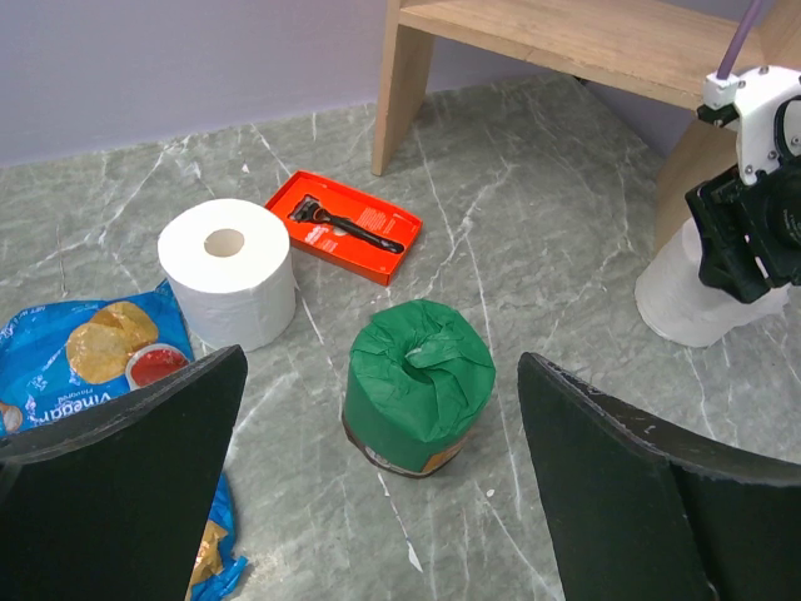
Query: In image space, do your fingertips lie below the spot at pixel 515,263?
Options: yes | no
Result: yes
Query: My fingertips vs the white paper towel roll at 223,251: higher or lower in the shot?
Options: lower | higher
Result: lower
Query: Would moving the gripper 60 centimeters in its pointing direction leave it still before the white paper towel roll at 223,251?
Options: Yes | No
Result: No
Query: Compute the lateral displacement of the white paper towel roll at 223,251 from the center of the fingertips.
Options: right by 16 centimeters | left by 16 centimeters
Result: left by 16 centimeters
